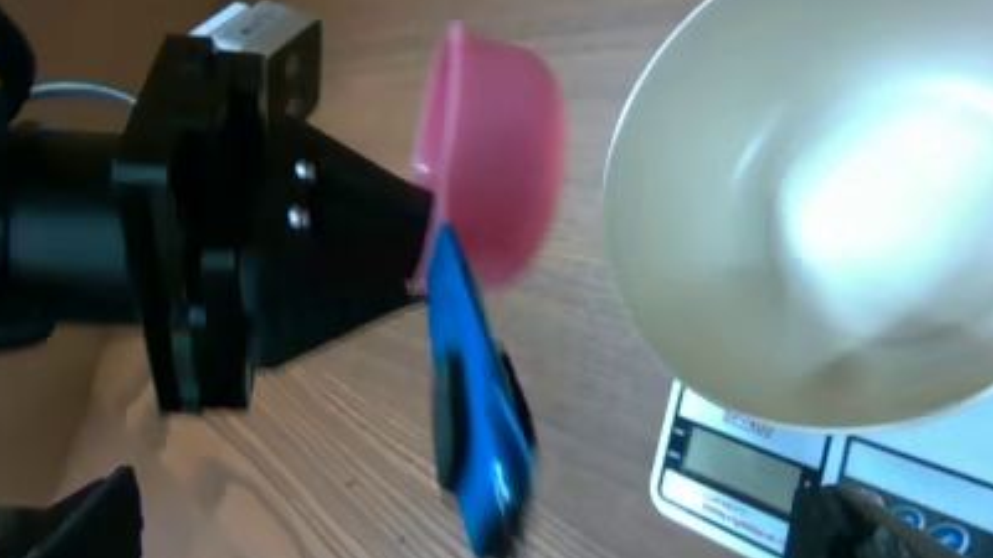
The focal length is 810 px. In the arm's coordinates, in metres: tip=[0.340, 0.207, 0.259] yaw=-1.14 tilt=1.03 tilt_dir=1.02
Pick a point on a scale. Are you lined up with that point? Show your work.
Scale: at (984, 474)
Going straight down, the gripper lands at: (984, 531)
Gap right in the image ≈ 0.004 m
Gap up in the image ≈ 0.018 m
Image right, in the arm's axes = (cos(yaw), sin(yaw)) = (cos(-1.14), sin(-1.14)) = (0.418, -0.909)
Image up, in the arm's axes = (-sin(yaw), cos(yaw)) = (0.909, 0.418)
Move = gap right × image right + gap up × image up = 0.004 × (0.418, -0.909) + 0.018 × (0.909, 0.418) = (0.018, 0.004) m
Goal = tip + move = (0.340, 0.207) + (0.018, 0.004) = (0.358, 0.211) m
Distance to move = √(0.018² + 0.004²) = 0.018 m
Lined up (within 0.02 m)? 0.018 < 0.02, so yes
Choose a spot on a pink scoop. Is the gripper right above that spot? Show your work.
Pink scoop: at (492, 125)
Going straight down, the gripper lands at: (984, 531)
Gap right in the image ≈ -0.062 m
Gap up in the image ≈ 0.104 m
Image right, in the arm's axes = (cos(yaw), sin(yaw)) = (cos(-1.14), sin(-1.14)) = (0.418, -0.909)
Image up, in the arm's axes = (-sin(yaw), cos(yaw)) = (0.909, 0.418)
Move = gap right × image right + gap up × image up = -0.062 × (0.418, -0.909) + 0.104 × (0.909, 0.418) = (0.069, 0.100) m
Goal = tip + move = (0.340, 0.207) + (0.069, 0.100) = (0.409, 0.307) m
Distance to move = √(0.069² + 0.100²) = 0.121 m
Lined up (within 0.02 m)? 0.121 ≥ 0.02, so no
